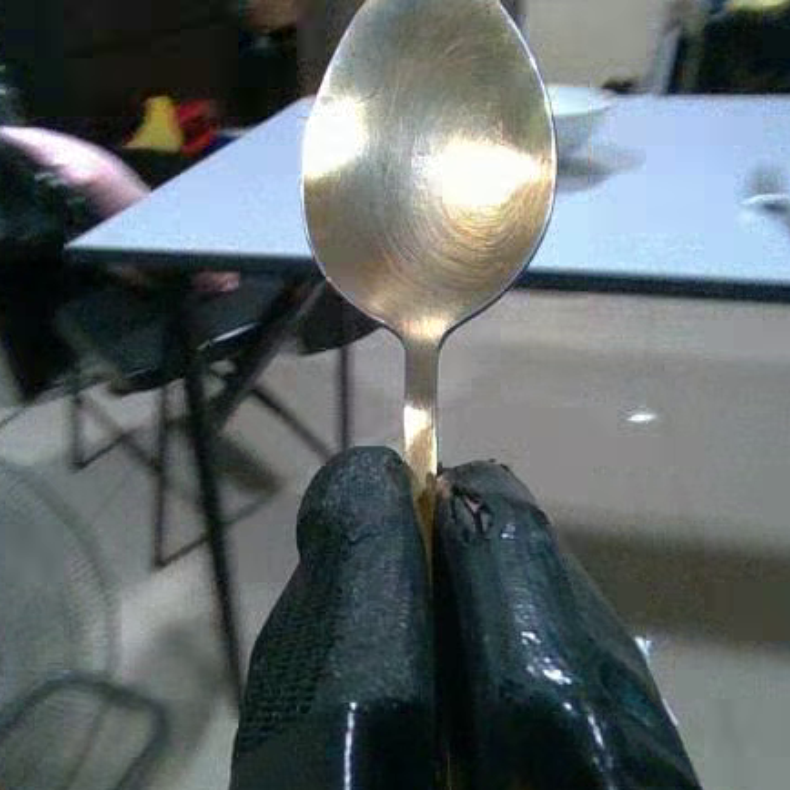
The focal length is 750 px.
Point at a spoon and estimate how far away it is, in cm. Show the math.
Pixel: (430, 164)
Edge pixels: (313, 251), (536, 251)
Span in the image = 536 - 313 = 223 px
Real span ≈ 3.7 cm
Distance from the camera = focal length * real span / span in the image = 750 * 3.7 / 223 = 12.4 cm
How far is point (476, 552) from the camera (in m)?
0.07
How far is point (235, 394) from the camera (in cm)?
82.0
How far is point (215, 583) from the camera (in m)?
0.83
